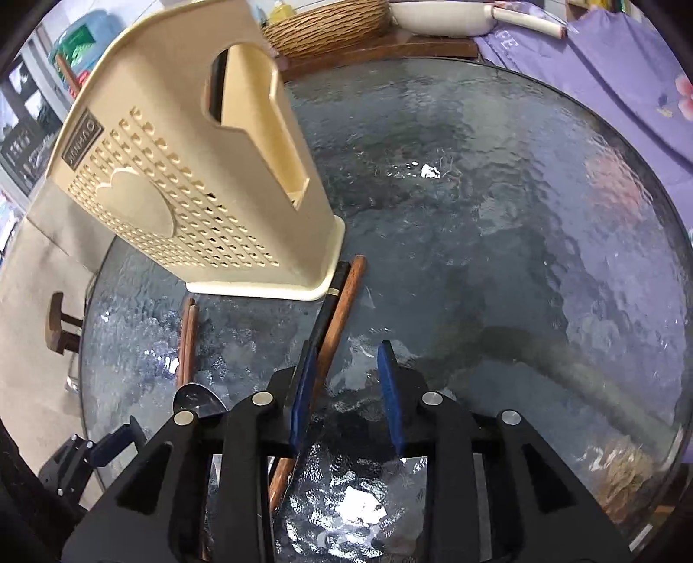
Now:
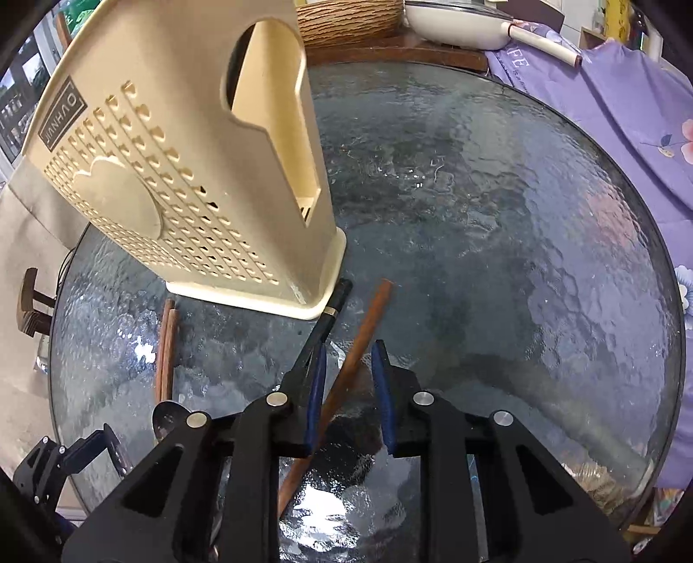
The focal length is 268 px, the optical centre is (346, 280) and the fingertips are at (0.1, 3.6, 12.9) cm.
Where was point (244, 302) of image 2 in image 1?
[255, 291]
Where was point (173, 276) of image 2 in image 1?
[192, 277]
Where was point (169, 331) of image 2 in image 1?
[190, 326]
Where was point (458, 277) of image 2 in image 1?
[462, 253]
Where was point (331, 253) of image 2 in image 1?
[331, 238]
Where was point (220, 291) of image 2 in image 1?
[233, 284]
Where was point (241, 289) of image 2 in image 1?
[251, 279]
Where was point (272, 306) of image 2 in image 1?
[279, 292]
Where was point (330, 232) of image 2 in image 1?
[328, 220]
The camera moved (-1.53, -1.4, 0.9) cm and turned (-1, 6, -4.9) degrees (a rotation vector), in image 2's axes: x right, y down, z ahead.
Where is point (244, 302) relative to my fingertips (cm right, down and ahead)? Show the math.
In image 1: (255, 291)
Lens distortion: small
Without the rotation = (255, 291) rotated by (1, -6, 4.9) degrees = (222, 277)
Shift in y = 277 - 302 = -25 px
Pixels from centre = 277 - 280 = -3 px
Depth = (focal length * move down - pixels from centre * move ahead) / shift = (268 * (-1.4) - (-3) * 0.9) / (-25) = (-375.2 - (-2.7)) / (-25) = -372.5 / (-25) = 14.9 cm
Right of the camera ≈ -6.0 cm
Down from the camera ≈ 1.3 cm
Offset = (right, down, depth) - fingertips = (-6.0, 1.3, 14.9) - (0.1, 3.6, 12.9) = (-6.1, -2.3, 2.0) cm
Between the fingers? no
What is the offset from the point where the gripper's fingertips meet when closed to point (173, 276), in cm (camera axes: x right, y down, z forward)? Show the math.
In image 1: (192, 277)
Lens distortion: too large to triangulate
Depth ≈ 14.8 cm
Right of the camera ≈ -11.3 cm
Down from the camera ≈ -0.2 cm
Offset = (right, down, depth) - fingertips = (-11.3, -0.2, 14.8) - (0.1, 3.6, 12.9) = (-11.4, -3.8, 1.9) cm
Between the fingers? no
